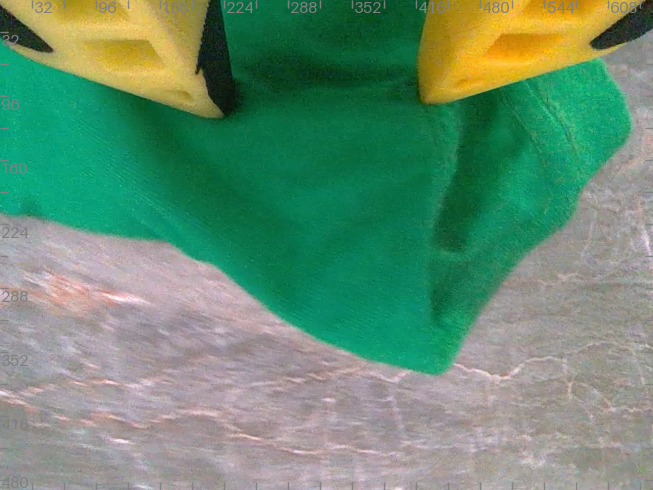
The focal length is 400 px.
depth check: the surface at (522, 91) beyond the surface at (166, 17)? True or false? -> true
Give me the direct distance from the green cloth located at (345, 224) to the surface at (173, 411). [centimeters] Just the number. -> 6.9
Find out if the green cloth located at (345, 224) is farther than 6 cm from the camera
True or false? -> true
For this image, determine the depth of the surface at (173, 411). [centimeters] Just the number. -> 10.7
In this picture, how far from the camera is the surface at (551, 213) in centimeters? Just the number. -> 10.0
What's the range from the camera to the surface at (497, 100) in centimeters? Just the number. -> 9.6
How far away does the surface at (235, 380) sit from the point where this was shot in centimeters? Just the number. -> 10.6
